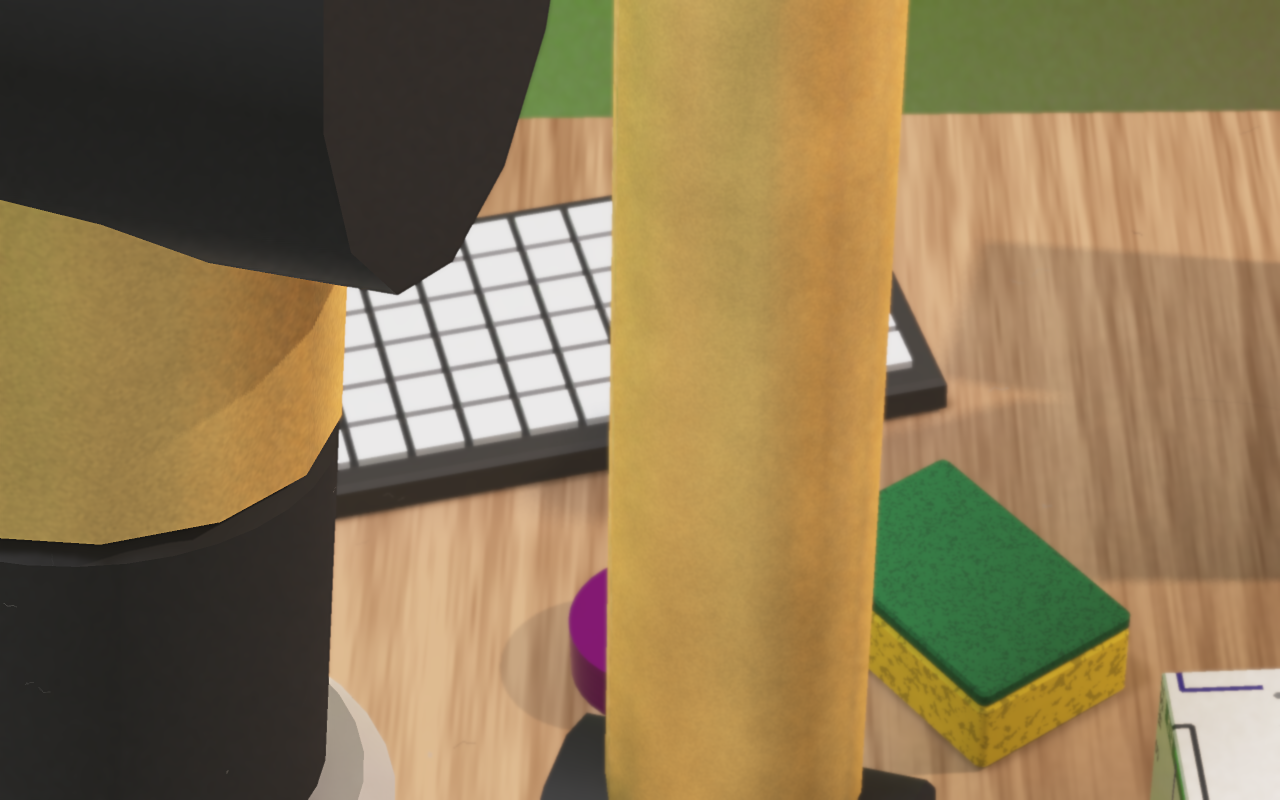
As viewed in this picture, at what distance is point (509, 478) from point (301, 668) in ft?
2.49

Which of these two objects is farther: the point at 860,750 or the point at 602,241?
the point at 602,241

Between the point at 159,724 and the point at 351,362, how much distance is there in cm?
80.7

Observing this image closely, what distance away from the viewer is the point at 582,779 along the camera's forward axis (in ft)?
3.05

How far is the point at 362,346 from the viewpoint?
1.25 metres

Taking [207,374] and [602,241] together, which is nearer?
[207,374]

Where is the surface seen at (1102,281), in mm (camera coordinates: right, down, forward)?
(161, -41, 1287)

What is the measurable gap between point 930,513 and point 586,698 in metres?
0.12

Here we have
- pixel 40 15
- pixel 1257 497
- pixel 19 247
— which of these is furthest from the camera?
pixel 1257 497

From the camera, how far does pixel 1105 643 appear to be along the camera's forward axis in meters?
1.11

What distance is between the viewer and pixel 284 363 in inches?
16.59

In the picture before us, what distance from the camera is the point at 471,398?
1.22 m

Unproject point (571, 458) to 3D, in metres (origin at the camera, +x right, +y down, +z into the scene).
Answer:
(-0.022, 0.019, 1.209)

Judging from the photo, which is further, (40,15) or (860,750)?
(860,750)

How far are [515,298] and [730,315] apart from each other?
17.67 inches

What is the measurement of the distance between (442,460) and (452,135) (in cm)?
79.7

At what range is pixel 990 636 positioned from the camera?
1.11 metres

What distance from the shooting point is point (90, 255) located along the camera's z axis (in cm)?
39.8

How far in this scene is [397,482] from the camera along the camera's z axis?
1198mm

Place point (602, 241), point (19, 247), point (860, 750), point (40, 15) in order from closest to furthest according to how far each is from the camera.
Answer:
point (40, 15)
point (19, 247)
point (860, 750)
point (602, 241)

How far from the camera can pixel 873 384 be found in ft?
2.78

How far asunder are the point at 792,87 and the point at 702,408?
0.08 meters

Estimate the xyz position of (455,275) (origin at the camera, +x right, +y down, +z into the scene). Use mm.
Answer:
(-63, -43, 1271)
